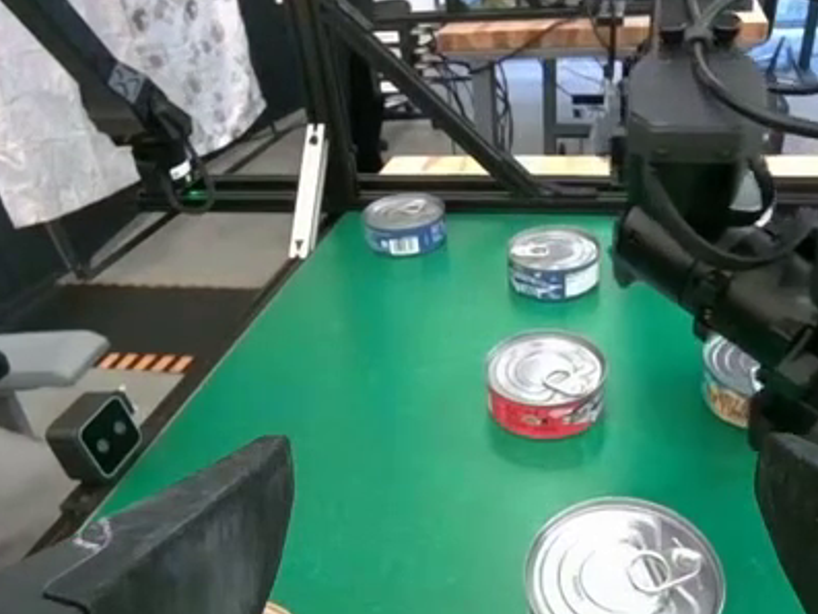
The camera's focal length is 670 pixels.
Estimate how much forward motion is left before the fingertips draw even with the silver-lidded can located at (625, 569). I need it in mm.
150 mm
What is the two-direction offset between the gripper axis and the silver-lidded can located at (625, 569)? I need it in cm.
right 6 cm; down 14 cm
